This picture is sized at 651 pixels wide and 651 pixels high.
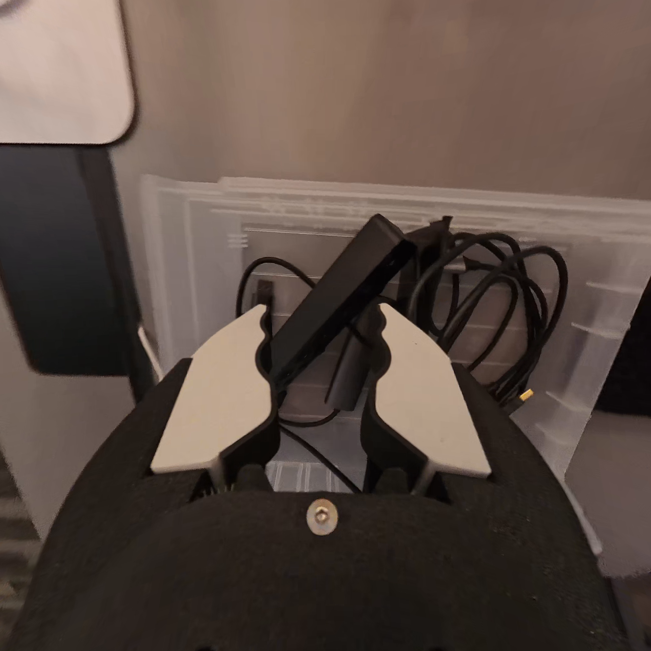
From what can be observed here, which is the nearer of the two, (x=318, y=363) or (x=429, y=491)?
(x=429, y=491)

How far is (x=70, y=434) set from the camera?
28.4 cm

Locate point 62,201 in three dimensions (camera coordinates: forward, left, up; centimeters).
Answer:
(21.3, 20.5, 9.7)

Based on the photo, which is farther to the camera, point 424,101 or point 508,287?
point 508,287

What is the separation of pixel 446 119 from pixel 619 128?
12.2 cm

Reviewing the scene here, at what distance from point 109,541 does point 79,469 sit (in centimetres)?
35.9

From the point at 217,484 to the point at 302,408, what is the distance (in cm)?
20.9

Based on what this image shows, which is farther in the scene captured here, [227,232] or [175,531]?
[227,232]

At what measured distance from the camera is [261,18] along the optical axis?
178 mm

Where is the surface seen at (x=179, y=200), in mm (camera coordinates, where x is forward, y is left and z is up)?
(131, 70, 60)

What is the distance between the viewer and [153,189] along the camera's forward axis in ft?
0.391

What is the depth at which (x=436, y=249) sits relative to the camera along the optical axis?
0.534ft

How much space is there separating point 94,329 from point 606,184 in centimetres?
43.5

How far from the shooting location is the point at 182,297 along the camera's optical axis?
0.146 meters

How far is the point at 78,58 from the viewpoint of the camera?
182mm

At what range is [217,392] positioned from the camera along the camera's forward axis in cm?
7.9

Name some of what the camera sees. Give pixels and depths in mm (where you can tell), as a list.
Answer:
- clear plastic bin [352,190]
- long black hub [338,296]: 162 mm

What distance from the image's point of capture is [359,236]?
0.151 meters
